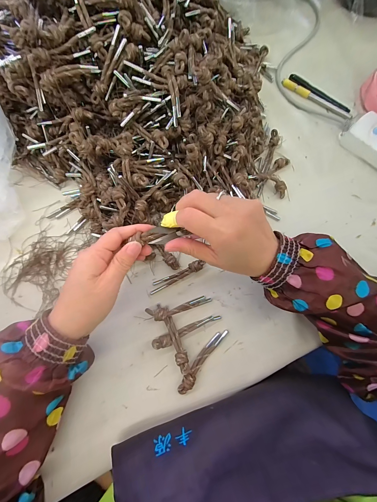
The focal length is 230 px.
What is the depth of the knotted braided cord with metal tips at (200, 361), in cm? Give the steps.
Edges: (225, 330), (182, 394)
Actual span ≈ 9.7 cm
Span in the image = √((225 − 182)² + (394 − 330)²) = 77 px
Depth = focal length × actual span / span in the image = 230 × 9.7 / 77 = 29.0 cm
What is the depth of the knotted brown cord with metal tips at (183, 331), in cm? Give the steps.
Edges: (151, 346), (221, 318)
Actual span ≈ 9.6 cm
Span in the image = √((221 − 151)² + (346 − 318)²) = 75 px
Depth = focal length × actual span / span in the image = 230 × 9.6 / 75 = 29.4 cm
